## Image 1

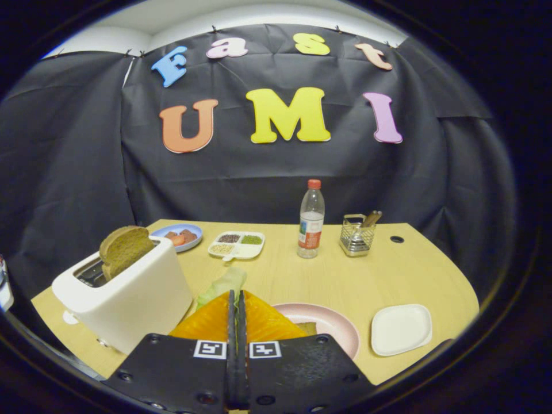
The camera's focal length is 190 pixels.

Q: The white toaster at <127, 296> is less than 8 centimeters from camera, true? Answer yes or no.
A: No
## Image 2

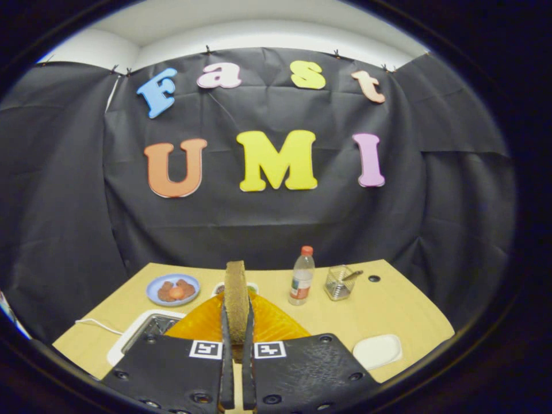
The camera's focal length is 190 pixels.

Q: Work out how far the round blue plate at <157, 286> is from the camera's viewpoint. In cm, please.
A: 52.2 centimeters
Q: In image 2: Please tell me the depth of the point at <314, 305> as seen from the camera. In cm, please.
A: 51.9 centimeters
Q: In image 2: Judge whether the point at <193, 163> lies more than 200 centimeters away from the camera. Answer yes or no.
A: No
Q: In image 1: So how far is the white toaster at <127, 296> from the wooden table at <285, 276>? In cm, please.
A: 34.9 centimeters
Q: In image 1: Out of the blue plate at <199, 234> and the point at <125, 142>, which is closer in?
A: The blue plate at <199, 234>
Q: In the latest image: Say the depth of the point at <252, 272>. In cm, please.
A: 72.0 centimeters
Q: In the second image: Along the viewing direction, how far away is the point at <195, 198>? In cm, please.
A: 78.1 centimeters
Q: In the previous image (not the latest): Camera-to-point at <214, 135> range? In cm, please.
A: 75.9 centimeters
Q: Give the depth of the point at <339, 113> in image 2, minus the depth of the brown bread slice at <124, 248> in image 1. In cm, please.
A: 62.5 centimeters
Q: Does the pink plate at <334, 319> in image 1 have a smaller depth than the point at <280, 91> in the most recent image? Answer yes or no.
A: Yes
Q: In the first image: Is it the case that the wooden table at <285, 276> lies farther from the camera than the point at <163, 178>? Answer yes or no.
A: No
